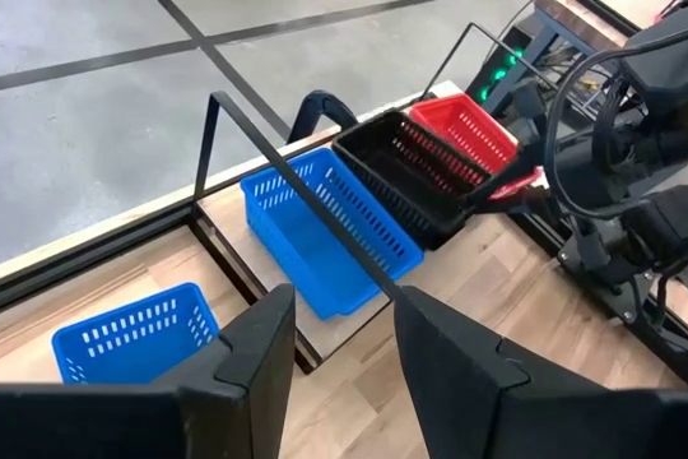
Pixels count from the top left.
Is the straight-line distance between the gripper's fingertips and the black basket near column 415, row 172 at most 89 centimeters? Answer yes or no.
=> Yes
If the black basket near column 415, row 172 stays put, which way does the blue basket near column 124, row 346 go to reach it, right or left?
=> Right
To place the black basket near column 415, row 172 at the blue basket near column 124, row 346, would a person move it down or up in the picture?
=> Down
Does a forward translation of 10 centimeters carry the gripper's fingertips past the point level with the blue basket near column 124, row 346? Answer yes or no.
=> No
